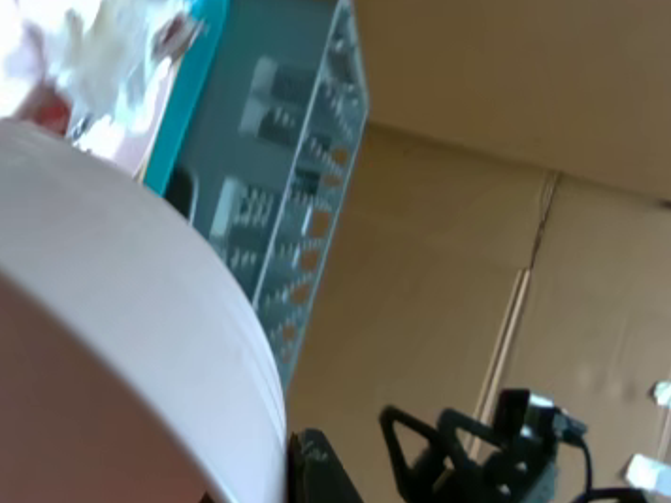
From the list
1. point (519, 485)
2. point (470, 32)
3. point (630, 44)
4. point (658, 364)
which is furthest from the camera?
point (658, 364)

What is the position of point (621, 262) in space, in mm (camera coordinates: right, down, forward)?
(509, 20, 1140)

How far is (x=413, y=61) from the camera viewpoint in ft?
2.987

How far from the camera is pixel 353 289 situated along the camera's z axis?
116.1 cm

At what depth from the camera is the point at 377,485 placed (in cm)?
108.6

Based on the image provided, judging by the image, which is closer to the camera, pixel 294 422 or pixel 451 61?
pixel 451 61

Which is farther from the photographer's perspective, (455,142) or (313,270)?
(455,142)

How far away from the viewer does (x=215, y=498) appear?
63 mm

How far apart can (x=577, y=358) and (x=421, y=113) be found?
1.675 feet

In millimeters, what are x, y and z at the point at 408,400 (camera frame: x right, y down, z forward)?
(127, 266, 1116)

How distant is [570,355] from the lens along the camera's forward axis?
3.657ft

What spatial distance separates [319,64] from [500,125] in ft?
2.133

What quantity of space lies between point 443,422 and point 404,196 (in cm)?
79.4

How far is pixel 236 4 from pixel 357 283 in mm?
753

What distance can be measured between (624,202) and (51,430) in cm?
121.1

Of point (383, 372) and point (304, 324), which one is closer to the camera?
point (304, 324)

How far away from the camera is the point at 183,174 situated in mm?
471

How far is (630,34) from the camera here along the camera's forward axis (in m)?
0.708

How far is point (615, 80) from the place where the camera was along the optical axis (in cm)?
80.7

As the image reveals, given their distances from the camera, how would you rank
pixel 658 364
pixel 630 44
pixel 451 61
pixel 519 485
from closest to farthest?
pixel 519 485, pixel 630 44, pixel 451 61, pixel 658 364

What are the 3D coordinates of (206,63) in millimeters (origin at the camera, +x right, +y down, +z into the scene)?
(-98, -142, 453)

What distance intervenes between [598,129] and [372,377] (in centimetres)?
55.8

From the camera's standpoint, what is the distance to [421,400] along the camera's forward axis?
111.5 centimetres
